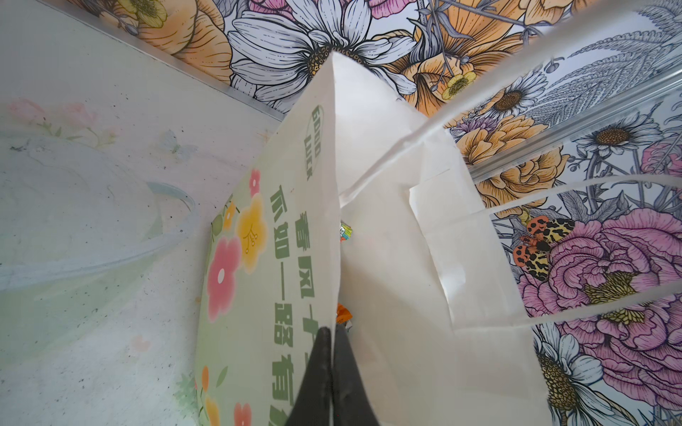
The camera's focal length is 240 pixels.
Say the depth of point (212, 389). (Unit: millimeters)
Point (212, 389) sits about 187 millimetres away.
Looking at this photo, what's the depth of point (252, 219), in millimeters?
Somewhere near 175 millimetres.
What distance is there between point (252, 219) and point (212, 389), in millimeters?
About 130 millimetres.
in the picture how much farther away point (285, 75) is than point (388, 95)
(Unit: millimeters)
Point (285, 75) sits 286 millimetres further back.
what is distance of point (614, 161) to the camera
(Unit: millimeters)
I'd estimate 547 millimetres.
So which is further, point (521, 167) or point (281, 232)?
That's point (521, 167).
In three-dimensional space, how far apart are point (614, 161) and point (521, 167), in millimeters?
Straight line: 172 millimetres.
